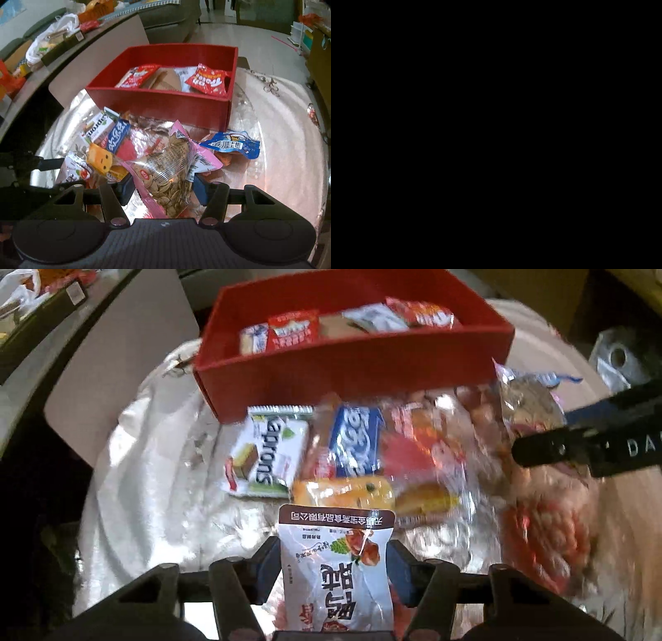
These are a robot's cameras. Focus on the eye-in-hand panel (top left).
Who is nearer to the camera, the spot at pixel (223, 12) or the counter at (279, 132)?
counter at (279, 132)
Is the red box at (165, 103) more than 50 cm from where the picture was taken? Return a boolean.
False
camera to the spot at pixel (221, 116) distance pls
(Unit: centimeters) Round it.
20
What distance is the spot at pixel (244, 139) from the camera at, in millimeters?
204
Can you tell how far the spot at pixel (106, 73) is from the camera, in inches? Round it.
13
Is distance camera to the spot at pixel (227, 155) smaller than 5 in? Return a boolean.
False
